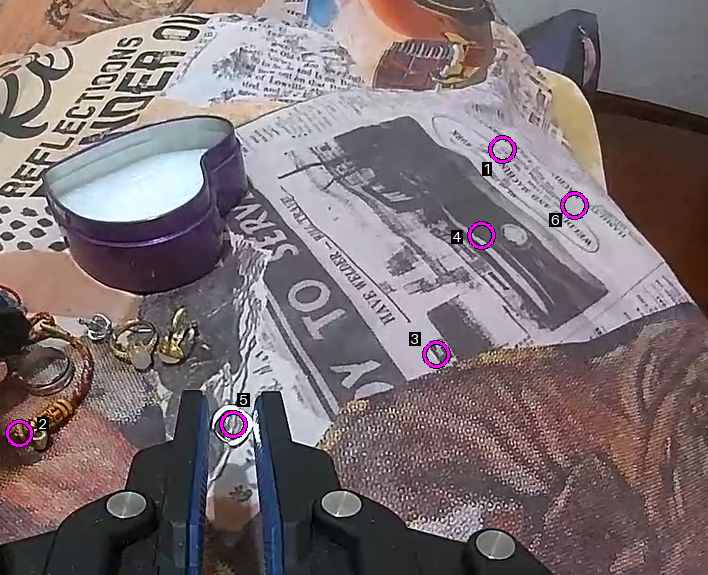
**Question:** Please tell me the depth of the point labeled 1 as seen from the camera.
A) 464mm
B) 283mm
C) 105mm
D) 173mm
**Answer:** B) 283mm

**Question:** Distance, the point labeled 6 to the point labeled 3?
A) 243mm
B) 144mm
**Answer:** B) 144mm

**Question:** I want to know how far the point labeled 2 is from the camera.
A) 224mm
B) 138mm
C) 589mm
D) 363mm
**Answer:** B) 138mm

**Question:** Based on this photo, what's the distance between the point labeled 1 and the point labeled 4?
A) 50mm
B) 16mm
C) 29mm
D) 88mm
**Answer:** D) 88mm

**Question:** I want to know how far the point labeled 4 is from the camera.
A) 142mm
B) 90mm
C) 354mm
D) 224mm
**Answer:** D) 224mm

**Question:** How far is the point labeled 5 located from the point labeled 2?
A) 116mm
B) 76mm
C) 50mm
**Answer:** B) 76mm

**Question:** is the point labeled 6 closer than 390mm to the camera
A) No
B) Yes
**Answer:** B) Yes

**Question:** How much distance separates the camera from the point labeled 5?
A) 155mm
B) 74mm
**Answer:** A) 155mm

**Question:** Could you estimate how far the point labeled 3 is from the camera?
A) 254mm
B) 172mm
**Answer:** B) 172mm

